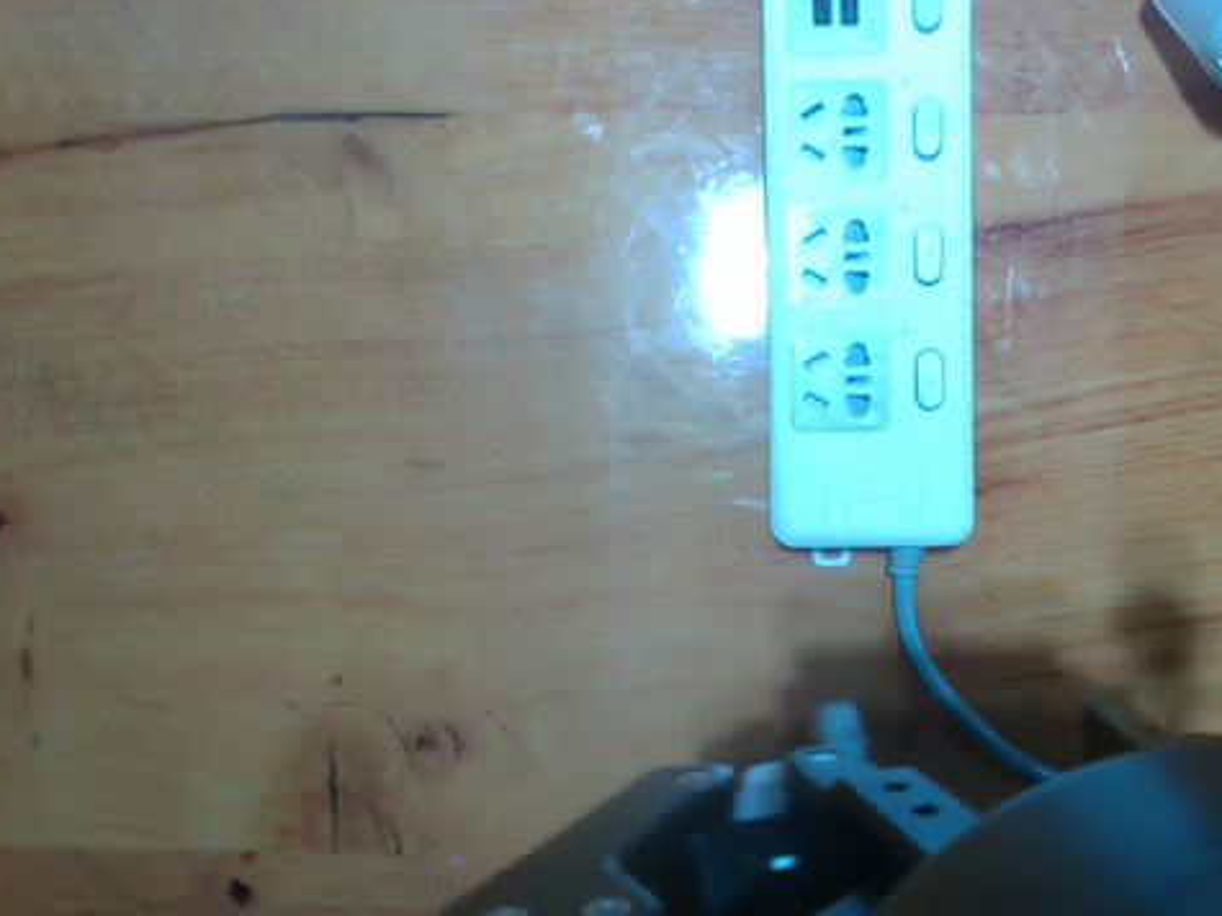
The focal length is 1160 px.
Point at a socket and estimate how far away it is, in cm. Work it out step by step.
Position in the image: (837, 238)
Endpoints: (791, 257), (883, 257)
Size in the image = 883 − 791 = 92 px
Real size ≈ 3.1 cm
Depth = focal length × real size / size in the image = 1160 × 3.1 / 92 = 39.1 cm
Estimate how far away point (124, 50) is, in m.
0.428
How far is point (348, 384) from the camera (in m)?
0.429
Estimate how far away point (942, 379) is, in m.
0.392
